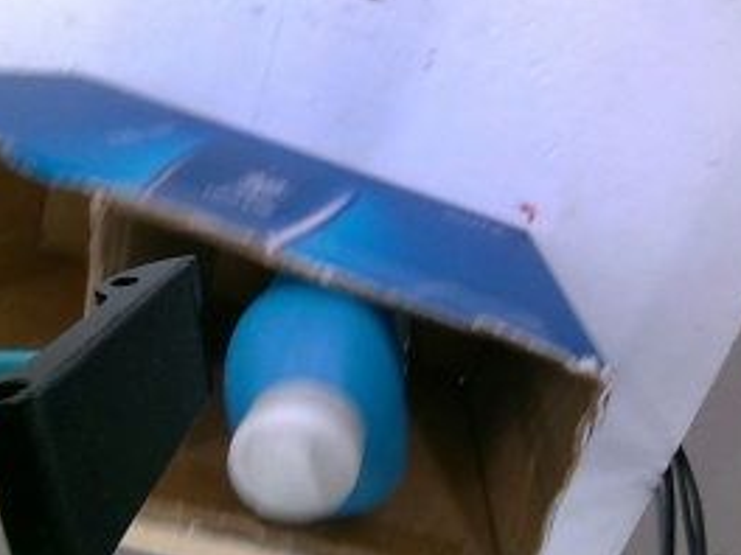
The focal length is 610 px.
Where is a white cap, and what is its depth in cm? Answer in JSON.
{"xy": [296, 458], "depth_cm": 15.0}
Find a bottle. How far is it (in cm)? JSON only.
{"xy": [315, 351], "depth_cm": 16.6}
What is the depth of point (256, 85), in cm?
31.1
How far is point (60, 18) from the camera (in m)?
0.299
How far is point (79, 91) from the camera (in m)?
0.265
